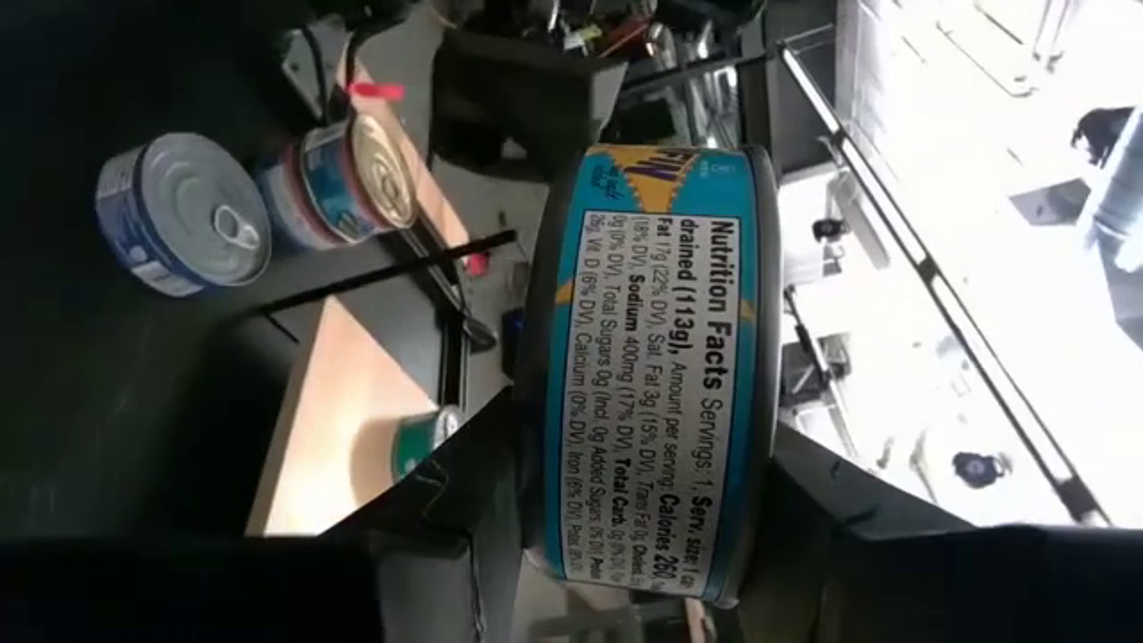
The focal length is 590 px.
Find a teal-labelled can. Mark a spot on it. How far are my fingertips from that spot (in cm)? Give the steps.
Where the fingertips would meet: pixel (624, 417), depth ≈ 10.9 cm
Teal-labelled can: pixel (659, 358), depth ≈ 8.2 cm
Ahead = object depth − fingertip depth = 8.2 − 10.9 = -2.7 cm
Right of the fingertips ≈ 0.2 cm
Down from the fingertips ≈ -1.3 cm
Total distance = √(ahead² + right² + down²) = √((-2.7)² + 0.2² + (-1.3)²) = 3.0 cm
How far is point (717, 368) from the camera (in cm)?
8.1
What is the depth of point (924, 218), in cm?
374.0
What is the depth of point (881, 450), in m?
3.60
